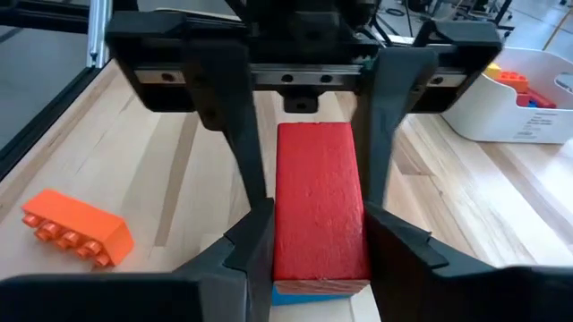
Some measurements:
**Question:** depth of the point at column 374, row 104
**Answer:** 12.9 cm

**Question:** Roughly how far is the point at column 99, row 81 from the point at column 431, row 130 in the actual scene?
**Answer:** 43.5 cm

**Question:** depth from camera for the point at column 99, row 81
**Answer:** 36.6 cm

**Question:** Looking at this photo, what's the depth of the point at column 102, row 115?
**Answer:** 31.7 cm

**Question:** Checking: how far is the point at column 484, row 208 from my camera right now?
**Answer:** 29.0 cm

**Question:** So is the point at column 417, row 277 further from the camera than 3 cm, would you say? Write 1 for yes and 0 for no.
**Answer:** 1

